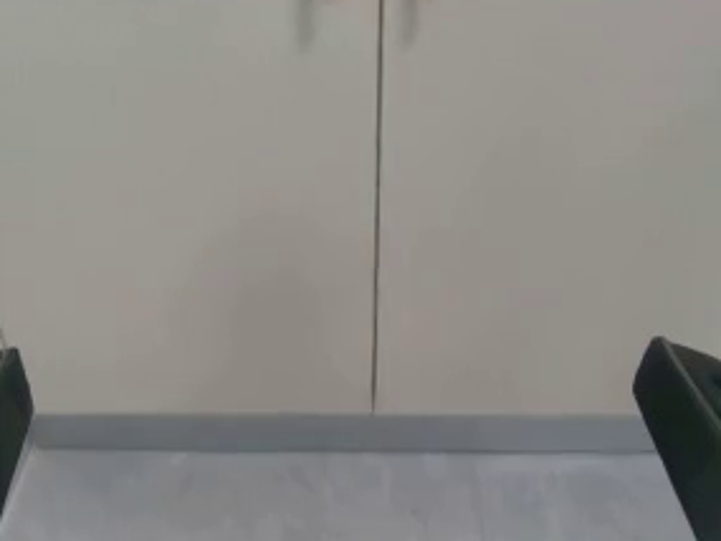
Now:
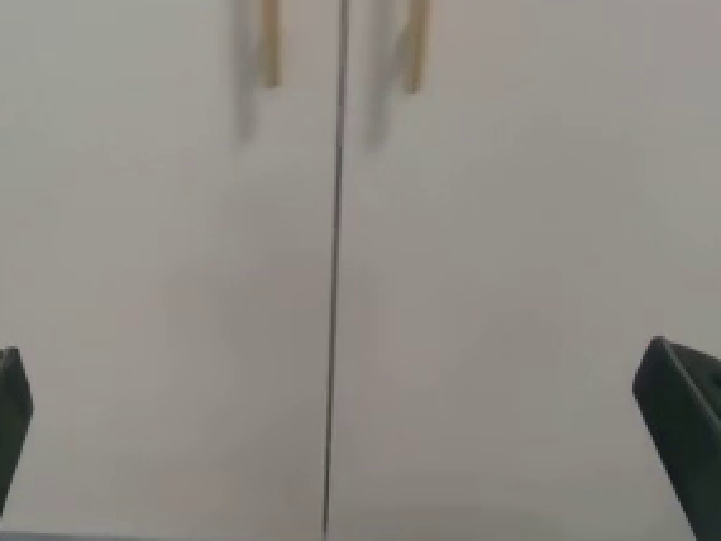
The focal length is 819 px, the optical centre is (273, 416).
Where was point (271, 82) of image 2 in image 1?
out of view
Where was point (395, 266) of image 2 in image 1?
[427, 145]
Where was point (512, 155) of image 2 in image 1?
[516, 43]
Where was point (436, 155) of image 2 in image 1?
[457, 47]
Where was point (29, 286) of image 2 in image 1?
[130, 181]
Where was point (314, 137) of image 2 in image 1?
[361, 38]
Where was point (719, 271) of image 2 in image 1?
[689, 134]
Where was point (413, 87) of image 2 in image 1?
out of view
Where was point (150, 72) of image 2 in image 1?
out of view
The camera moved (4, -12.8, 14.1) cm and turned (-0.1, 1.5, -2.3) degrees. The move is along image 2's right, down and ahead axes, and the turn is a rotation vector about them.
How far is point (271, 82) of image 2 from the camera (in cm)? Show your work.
Same point in image 1: out of view, so can't triangulate
Estimated depth ≈ 47.2 cm
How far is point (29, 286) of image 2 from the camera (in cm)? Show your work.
Same point in image 1: (130, 181)
Lens distortion: small
Corrected for the turn = (130, 181) rotated by (0.1, -1.5, 2.3) degrees = (117, 172)
Parallax in y = 172 - 286 = -114 px
Pixels from centre = 172 - 416 = -244 px
Depth = (focal length * move down - pixels from centre * move ahead) / parallax = (819 * (-12.8) - (-244) * 14.1) / (-114) = (-10483.2 - (-3440.4)) / (-114) = -7042.8 / (-114) = 61.8 cm
